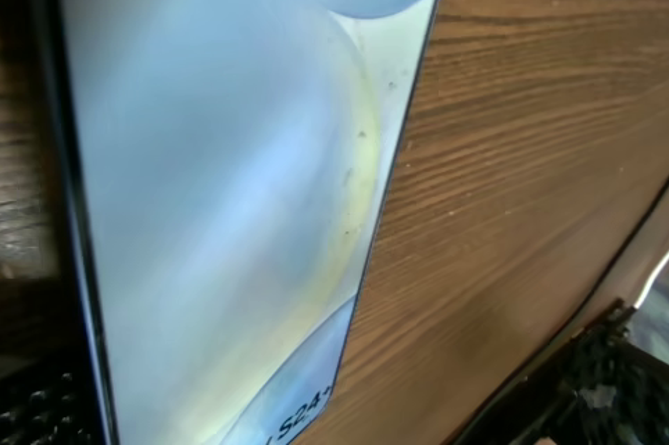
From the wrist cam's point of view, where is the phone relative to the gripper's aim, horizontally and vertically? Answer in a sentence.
Relative to where the gripper currently aims, the phone lies 13 millimeters left and 62 millimeters up.
